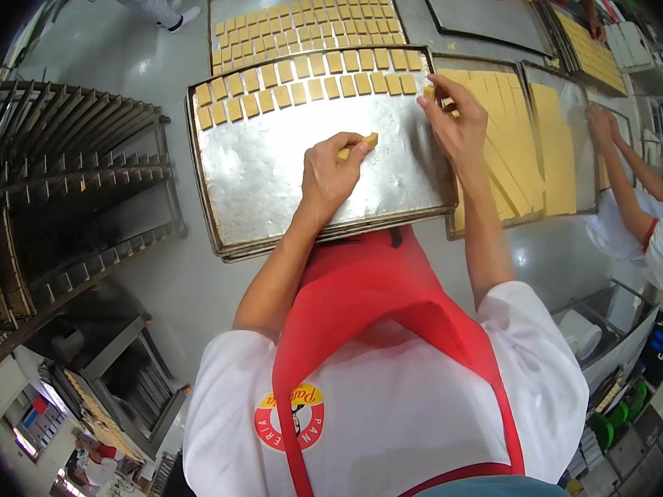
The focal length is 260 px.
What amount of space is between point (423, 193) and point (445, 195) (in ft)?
0.145

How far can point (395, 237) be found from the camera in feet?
1.942

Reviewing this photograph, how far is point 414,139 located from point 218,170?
349 mm

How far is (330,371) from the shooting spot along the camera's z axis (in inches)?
8.04

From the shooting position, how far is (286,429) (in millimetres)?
169

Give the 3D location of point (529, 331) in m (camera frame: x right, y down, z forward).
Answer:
(0.235, 0.096, 0.223)

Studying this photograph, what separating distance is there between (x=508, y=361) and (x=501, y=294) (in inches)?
5.02

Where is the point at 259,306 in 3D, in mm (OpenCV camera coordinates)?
(-104, 83, 353)

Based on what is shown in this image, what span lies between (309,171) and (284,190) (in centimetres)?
11.4

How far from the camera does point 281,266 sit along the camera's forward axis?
0.344 metres

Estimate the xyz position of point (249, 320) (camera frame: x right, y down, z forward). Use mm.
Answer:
(-123, 106, 354)

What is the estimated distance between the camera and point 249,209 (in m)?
0.433

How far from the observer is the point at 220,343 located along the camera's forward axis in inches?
11.07

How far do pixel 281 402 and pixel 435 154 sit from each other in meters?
0.442

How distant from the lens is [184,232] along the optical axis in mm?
1217

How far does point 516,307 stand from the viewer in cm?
26.3

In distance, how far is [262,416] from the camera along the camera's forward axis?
0.182m
